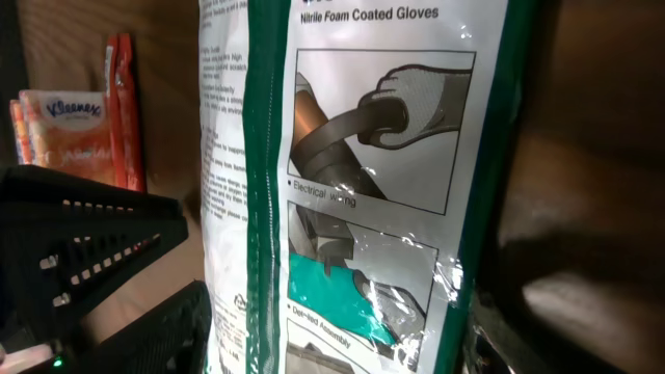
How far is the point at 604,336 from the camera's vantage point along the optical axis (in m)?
0.08

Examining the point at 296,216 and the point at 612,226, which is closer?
the point at 612,226

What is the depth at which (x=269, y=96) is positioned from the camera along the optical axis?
0.12 meters

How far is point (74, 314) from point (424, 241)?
167 millimetres

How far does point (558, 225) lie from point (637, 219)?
14 millimetres

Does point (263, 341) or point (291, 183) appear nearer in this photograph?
point (291, 183)

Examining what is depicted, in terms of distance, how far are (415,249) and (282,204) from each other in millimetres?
50

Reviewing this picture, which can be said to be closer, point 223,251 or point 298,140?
point 298,140

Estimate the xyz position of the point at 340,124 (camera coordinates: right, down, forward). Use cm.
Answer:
(0.3, -1.8, 9.9)

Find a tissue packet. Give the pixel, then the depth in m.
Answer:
[62,114], 0.218 m

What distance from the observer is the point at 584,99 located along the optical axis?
0.07 metres

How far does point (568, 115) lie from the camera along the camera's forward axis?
0.239 feet

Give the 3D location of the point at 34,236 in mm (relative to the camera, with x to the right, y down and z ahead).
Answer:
(-120, 21, 136)

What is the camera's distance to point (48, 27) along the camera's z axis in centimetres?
33.2

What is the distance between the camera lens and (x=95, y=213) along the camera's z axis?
15.5 cm

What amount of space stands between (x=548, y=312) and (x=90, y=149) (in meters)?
0.27

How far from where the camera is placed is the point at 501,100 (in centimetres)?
7.6

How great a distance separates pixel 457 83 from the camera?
0.08 meters
